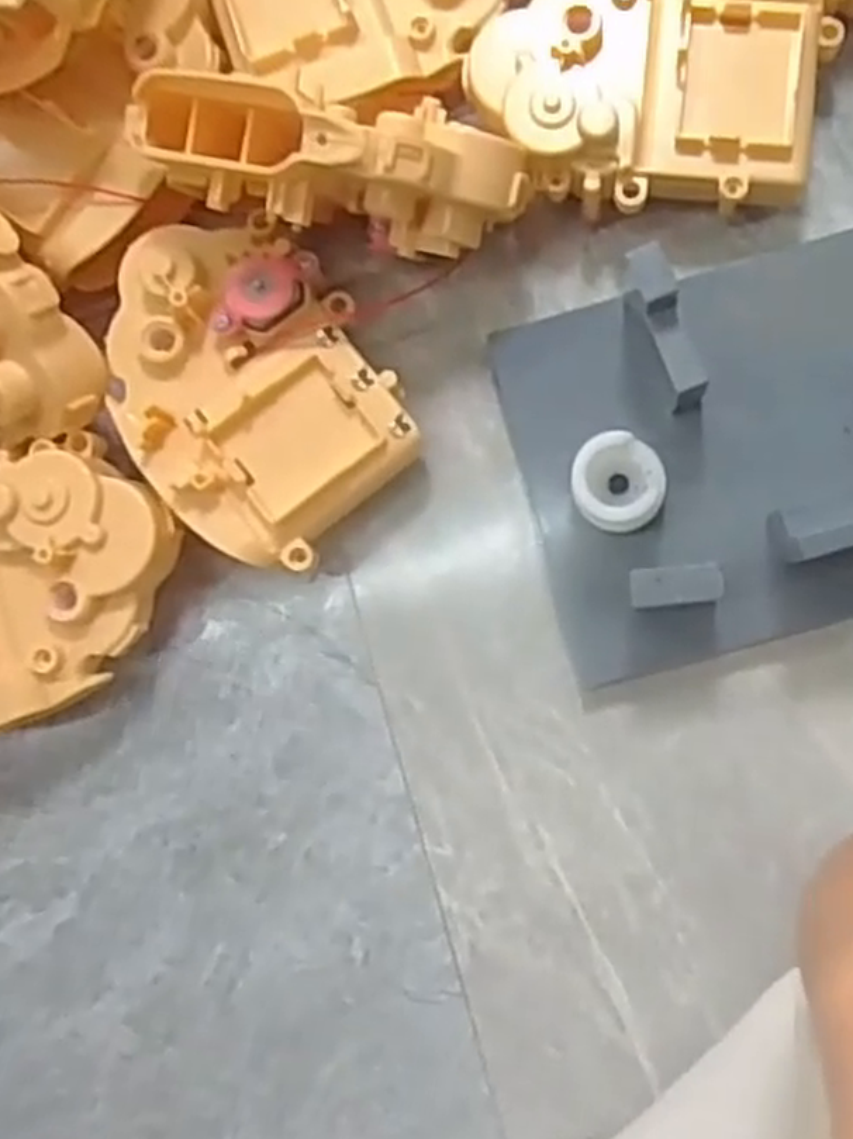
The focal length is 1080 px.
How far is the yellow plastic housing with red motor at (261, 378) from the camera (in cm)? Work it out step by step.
Edges: (266, 225), (266, 565)
Actual size ≈ 9.9 cm
Size in pixels = 565 - 225 = 340 px
Depth = focal length × actual size / size in pixels = 1080 × 9.9 / 340 = 31.4 cm
